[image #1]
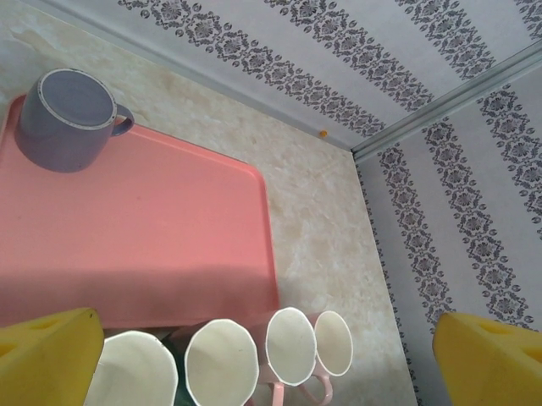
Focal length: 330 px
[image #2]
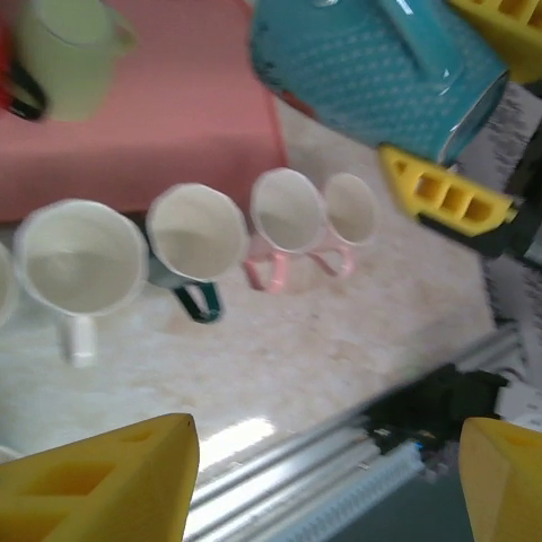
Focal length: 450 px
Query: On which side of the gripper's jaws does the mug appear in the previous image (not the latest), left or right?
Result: left
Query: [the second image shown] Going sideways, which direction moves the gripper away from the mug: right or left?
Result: left
